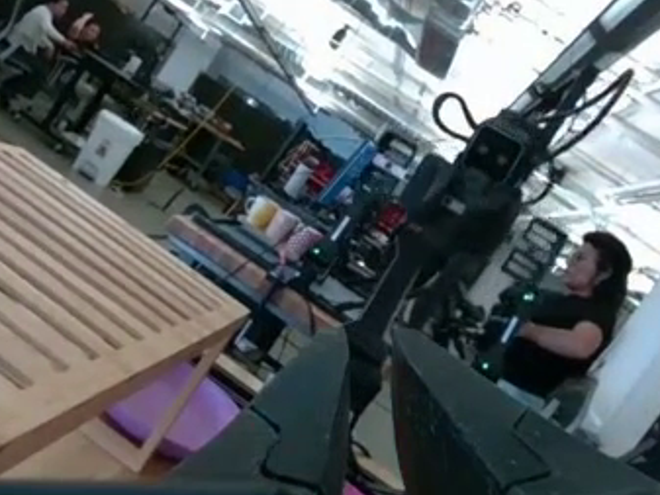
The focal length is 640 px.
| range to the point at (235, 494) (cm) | 3.5 |
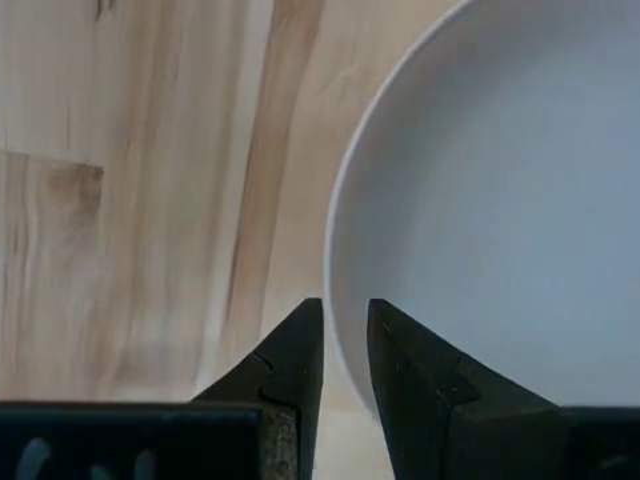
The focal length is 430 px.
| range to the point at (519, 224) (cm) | 16.2 |
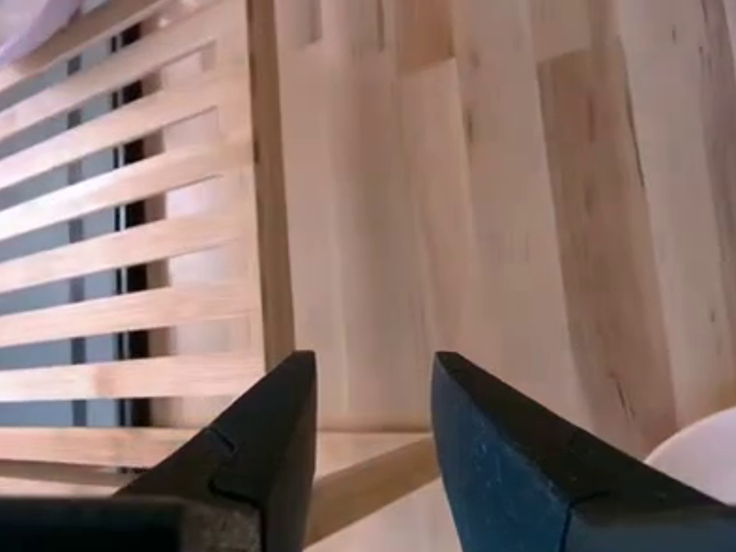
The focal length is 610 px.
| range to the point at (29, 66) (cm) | 29.0 |
